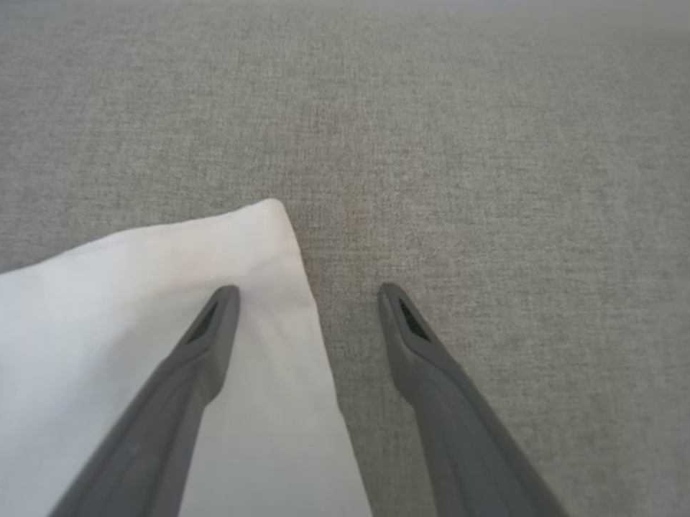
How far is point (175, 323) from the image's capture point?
9.5 centimetres

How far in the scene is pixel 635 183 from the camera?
121 millimetres

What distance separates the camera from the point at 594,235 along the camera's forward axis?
0.370 feet

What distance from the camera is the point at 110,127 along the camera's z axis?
10.8cm

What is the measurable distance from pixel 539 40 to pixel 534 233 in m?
0.090

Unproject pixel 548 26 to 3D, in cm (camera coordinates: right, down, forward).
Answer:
(8.4, -9.6, 15.5)

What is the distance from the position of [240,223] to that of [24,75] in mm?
97

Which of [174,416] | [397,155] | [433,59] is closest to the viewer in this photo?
[174,416]

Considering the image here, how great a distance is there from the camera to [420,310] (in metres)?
0.099

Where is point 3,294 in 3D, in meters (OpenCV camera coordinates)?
(-0.094, 0.010, 0.088)

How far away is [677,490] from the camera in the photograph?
0.093 meters

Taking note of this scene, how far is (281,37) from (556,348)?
138mm

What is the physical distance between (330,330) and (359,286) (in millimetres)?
15

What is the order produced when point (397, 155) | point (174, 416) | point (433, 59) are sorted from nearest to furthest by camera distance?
1. point (174, 416)
2. point (397, 155)
3. point (433, 59)

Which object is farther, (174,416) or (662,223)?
(662,223)

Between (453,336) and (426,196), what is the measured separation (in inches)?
1.68

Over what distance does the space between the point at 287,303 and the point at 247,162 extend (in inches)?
1.78

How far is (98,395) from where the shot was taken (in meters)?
0.086

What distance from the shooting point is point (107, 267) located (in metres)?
0.094

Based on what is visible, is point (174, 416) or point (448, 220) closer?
point (174, 416)

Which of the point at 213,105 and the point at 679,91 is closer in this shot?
the point at 213,105

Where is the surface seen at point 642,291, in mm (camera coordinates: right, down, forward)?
(89, 10, 109)

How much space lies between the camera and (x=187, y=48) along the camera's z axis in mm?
125
